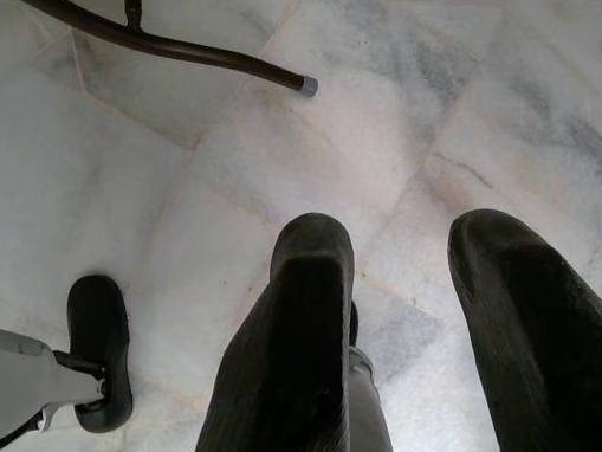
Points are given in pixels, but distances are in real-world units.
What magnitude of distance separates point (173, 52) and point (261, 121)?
14.9 centimetres

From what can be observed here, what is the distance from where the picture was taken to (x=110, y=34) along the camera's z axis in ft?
1.681

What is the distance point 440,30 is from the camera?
0.666 m

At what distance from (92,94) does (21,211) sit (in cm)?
17.4

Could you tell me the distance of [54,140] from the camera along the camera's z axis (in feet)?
2.094

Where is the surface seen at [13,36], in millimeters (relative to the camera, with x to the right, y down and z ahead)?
(-370, -245, 640)

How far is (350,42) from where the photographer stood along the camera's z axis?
662 millimetres

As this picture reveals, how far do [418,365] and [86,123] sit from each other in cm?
53.7

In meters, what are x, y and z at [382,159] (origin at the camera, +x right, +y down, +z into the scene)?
(0.111, -0.091, 0.651)

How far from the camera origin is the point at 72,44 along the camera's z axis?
2.114 feet

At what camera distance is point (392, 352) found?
633mm

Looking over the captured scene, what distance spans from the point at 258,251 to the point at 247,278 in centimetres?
3.8

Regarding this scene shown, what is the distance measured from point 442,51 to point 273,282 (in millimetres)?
666

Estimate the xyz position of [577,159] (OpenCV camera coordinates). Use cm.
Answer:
(39.2, -9.5, 65.7)

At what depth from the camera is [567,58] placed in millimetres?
670

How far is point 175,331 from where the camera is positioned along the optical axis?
24.99 inches

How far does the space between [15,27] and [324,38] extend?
401mm

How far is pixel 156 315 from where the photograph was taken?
636mm
